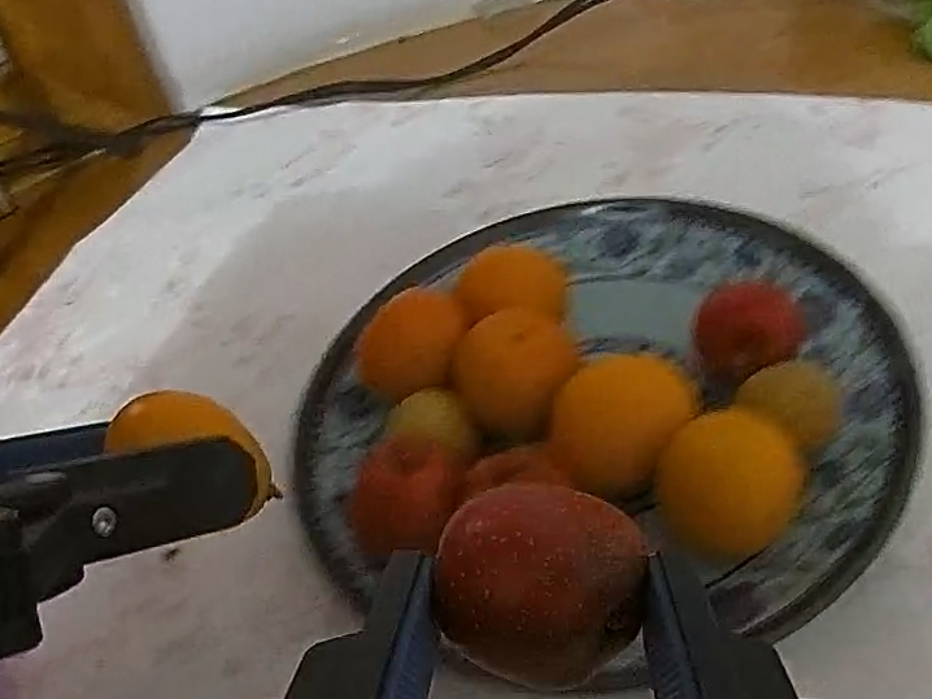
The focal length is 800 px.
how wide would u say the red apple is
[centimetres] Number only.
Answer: 2.9
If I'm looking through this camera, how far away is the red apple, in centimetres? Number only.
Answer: 10.6
